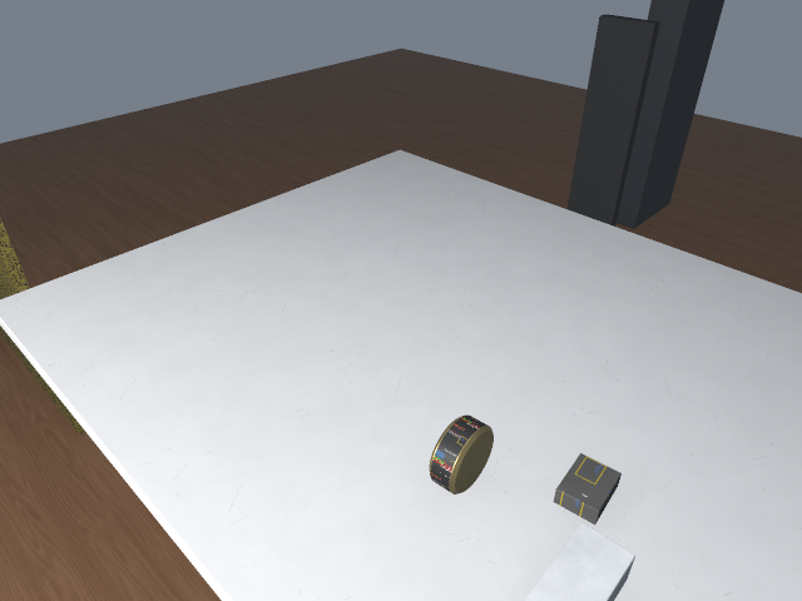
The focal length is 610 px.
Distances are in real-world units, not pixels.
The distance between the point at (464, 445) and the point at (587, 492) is 6 inches.
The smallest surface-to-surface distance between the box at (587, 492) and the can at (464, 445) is 3 inches.
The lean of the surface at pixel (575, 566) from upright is 90°.
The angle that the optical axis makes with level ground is 35°.
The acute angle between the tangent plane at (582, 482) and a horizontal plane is 0°.
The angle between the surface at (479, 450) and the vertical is 0°.
